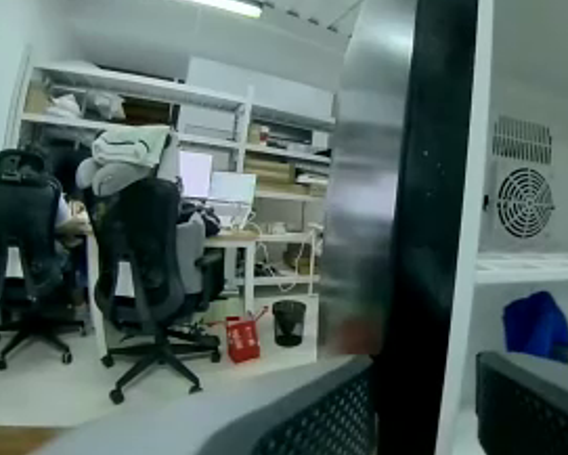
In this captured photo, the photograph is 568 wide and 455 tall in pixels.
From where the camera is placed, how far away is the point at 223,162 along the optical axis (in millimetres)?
3329

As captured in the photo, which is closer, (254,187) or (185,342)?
(185,342)

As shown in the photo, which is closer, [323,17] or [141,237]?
[141,237]

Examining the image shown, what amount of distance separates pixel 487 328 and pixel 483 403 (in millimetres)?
274

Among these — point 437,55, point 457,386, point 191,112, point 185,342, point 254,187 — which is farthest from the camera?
point 191,112

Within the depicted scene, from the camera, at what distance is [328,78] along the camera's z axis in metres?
3.726

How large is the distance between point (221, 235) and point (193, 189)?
0.669 metres

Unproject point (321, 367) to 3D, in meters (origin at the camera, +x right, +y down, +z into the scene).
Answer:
(0.009, 0.042, 0.093)

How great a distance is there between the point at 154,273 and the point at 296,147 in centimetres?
217.8

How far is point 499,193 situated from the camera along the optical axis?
0.275 metres

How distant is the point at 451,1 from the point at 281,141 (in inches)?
132.51

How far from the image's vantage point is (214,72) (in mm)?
3837

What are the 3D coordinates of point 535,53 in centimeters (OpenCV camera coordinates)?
(20.7, -15.7, 19.0)

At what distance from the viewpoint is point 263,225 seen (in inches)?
135.86

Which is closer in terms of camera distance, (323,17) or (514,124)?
(514,124)

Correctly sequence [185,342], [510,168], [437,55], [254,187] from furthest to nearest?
[254,187]
[185,342]
[510,168]
[437,55]

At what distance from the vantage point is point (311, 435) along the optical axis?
0.243 ft

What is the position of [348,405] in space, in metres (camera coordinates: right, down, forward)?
(0.015, 0.052, 0.086)

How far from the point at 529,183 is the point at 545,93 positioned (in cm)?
11.4

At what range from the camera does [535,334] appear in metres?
0.217

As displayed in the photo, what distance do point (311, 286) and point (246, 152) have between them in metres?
1.506

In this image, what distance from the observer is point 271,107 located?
3177mm

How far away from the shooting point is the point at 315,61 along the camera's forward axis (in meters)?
3.574
